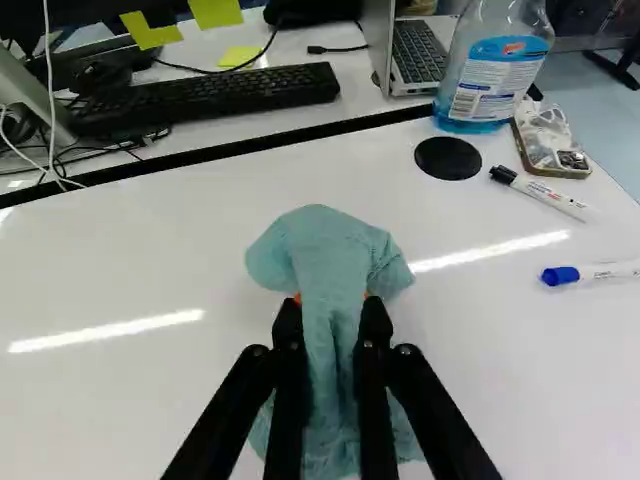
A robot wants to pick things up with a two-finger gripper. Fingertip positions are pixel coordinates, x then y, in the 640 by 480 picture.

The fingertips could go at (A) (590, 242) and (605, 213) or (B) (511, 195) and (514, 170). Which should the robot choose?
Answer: B

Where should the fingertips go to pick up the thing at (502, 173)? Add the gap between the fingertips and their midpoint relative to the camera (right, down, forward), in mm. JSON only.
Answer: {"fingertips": [[532, 210], [542, 181]], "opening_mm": 56, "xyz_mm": [252, -65, 284]}

